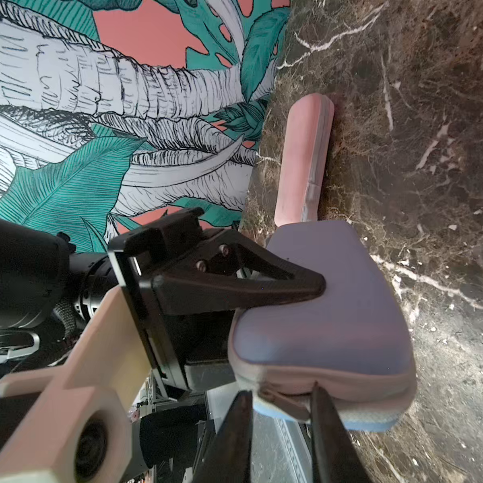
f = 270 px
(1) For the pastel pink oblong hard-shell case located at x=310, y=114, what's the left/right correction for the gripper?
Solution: For the pastel pink oblong hard-shell case located at x=310, y=114: 4.2 centimetres to the right.
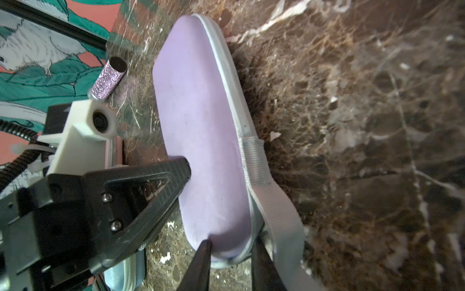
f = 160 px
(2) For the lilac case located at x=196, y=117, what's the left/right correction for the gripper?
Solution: For the lilac case located at x=196, y=117: 2.5 centimetres to the left.
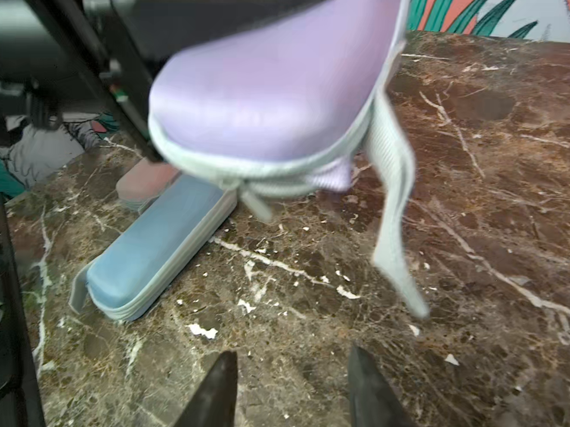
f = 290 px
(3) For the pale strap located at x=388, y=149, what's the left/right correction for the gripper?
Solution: For the pale strap located at x=388, y=149: 3.0 centimetres to the right.
